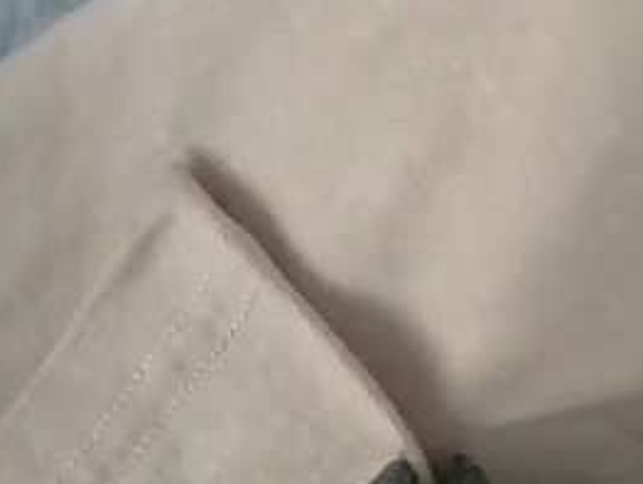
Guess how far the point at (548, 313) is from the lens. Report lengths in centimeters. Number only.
12.9
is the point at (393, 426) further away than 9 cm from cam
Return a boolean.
true
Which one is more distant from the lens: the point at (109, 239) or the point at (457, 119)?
point at (109, 239)
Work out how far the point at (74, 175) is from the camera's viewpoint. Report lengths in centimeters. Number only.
17.2
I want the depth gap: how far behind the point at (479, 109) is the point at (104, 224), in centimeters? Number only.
4.2
